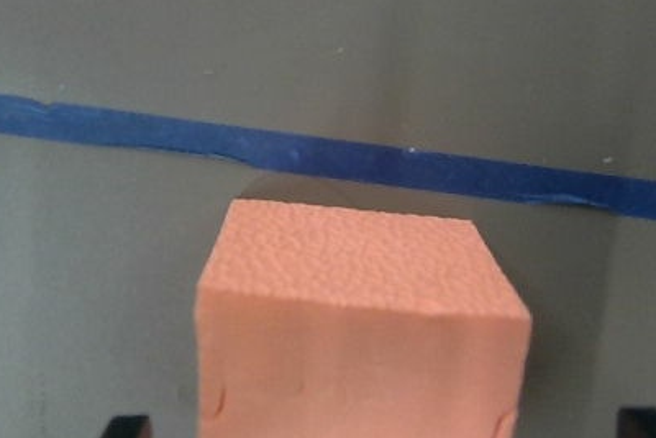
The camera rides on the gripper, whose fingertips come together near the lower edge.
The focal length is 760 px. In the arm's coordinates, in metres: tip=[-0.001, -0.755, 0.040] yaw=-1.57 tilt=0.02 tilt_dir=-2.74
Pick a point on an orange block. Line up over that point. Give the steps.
Orange block: at (359, 365)
Spot straight below the gripper: (379, 429)
Gap right in the image: about -0.005 m
Gap up in the image: about 0.024 m
Image right, in the arm's axes = (cos(yaw), sin(yaw)) = (cos(-1.57), sin(-1.57)) = (0.001, -1.000)
Image up, in the arm's axes = (-sin(yaw), cos(yaw)) = (1.000, 0.001)
Move = gap right * image right + gap up * image up = -0.005 * (0.001, -1.000) + 0.024 * (1.000, 0.001) = (0.024, 0.005) m
New position = tip + move = (-0.001, -0.755) + (0.024, 0.005) = (0.023, -0.750) m
Length of the move = sqrt(0.024^2 + 0.005^2) = 0.025 m
Lined up already (within 0.02 m)? 0.025 >= 0.02, so no
